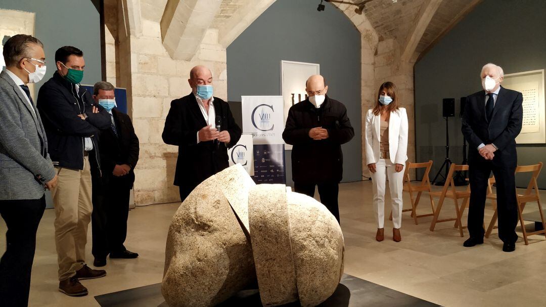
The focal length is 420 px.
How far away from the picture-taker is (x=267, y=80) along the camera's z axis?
9086mm

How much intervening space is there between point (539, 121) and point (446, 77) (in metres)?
2.24

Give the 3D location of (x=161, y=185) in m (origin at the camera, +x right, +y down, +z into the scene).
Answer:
(-1.93, 0.55, 7.37)

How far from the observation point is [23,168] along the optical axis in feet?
7.34

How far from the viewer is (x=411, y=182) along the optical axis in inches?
407

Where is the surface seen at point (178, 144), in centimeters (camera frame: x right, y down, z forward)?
(-73, -7, 331)

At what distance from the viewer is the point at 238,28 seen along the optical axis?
294 inches

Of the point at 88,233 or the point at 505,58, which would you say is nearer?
the point at 88,233

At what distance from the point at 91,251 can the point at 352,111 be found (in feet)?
24.8

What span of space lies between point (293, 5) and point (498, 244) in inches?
271

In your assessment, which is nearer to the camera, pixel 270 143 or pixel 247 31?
pixel 270 143

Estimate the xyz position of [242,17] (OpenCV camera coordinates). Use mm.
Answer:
(-514, -2316, 7262)

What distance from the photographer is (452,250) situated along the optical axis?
13.1ft

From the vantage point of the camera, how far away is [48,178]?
7.62 ft

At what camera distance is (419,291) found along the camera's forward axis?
9.48 ft

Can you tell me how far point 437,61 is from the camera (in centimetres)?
1003

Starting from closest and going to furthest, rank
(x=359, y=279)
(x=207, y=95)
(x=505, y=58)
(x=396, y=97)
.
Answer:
(x=359, y=279)
(x=207, y=95)
(x=396, y=97)
(x=505, y=58)

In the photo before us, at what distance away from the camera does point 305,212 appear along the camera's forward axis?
2.21 meters

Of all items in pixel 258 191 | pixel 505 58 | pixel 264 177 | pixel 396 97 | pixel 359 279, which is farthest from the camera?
pixel 505 58

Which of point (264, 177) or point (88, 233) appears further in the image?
point (264, 177)

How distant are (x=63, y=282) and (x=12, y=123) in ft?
4.40

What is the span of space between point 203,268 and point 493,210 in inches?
201

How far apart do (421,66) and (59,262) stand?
373 inches
